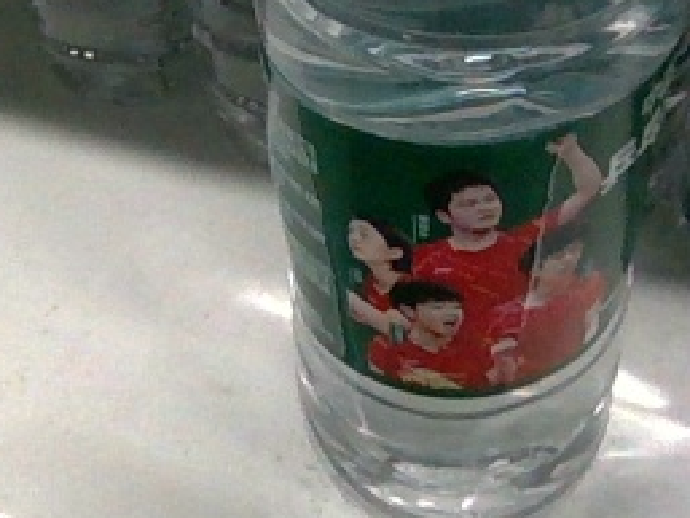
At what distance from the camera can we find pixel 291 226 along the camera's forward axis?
6.38 inches

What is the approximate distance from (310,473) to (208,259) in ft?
0.222

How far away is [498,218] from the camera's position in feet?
0.456

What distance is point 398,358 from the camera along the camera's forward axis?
0.165 m

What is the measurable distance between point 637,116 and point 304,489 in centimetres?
12.5

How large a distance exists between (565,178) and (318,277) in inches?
1.69

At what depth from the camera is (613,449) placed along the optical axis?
0.775 feet

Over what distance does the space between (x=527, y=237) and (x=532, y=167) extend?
0.013 m

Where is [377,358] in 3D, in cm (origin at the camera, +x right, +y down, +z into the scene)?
(0.5, 1.5, 16.7)

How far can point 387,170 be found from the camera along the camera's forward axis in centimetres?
13.5

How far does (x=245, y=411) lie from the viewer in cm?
24.5

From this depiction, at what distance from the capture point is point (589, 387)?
18.9 cm

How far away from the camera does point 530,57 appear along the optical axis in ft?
0.403

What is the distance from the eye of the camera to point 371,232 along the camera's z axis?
0.145 m

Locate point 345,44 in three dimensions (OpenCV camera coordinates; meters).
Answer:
(0.000, -0.026, 0.126)

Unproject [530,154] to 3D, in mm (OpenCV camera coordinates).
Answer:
(22, -13, 132)
